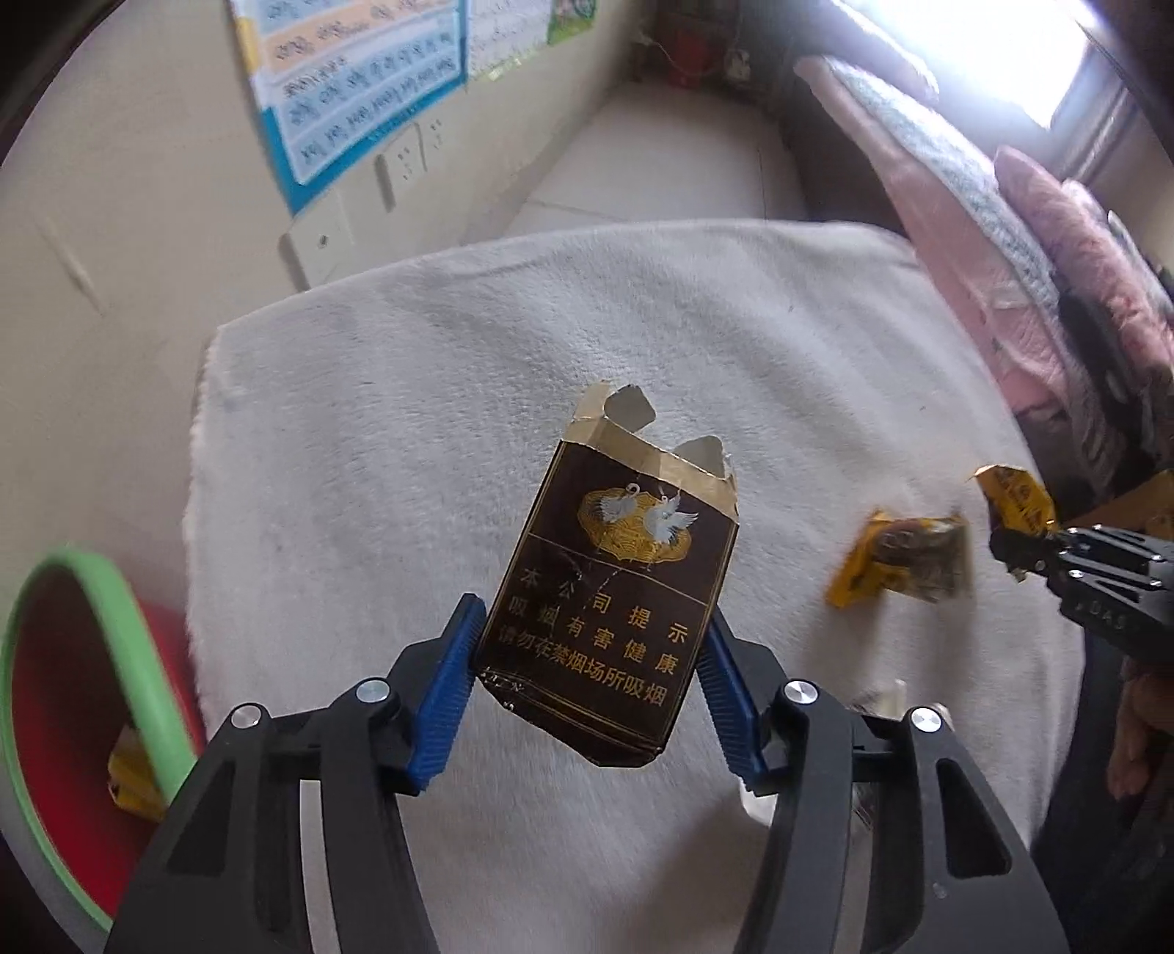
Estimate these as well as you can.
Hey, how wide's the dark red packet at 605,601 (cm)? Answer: Roughly 5.0 centimetres.
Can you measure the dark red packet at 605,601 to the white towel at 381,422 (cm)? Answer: Roughly 13.2 centimetres.
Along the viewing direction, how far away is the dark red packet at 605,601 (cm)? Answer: Roughly 10.4 centimetres.
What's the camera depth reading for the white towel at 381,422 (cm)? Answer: Roughly 17.8 centimetres.
